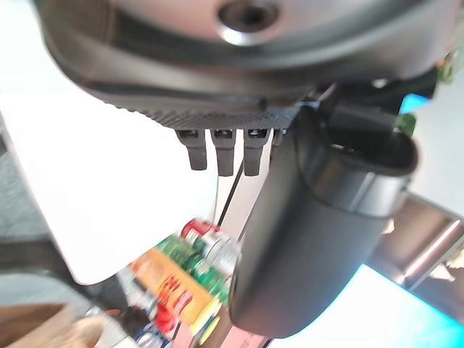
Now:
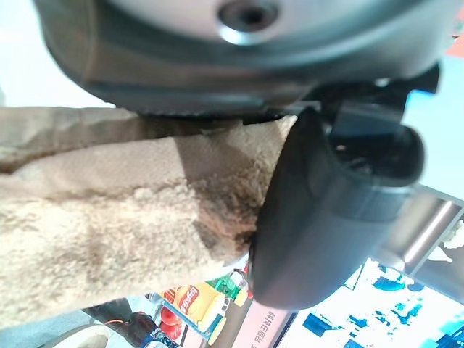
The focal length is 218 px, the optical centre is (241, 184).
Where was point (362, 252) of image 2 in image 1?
on the gripper
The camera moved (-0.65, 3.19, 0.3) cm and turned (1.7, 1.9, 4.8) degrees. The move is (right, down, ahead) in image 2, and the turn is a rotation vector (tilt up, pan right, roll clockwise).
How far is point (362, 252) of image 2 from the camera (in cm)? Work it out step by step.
In image 1: it moves with the camera, so can't triangulate
Estimated depth ~ 6.3 cm
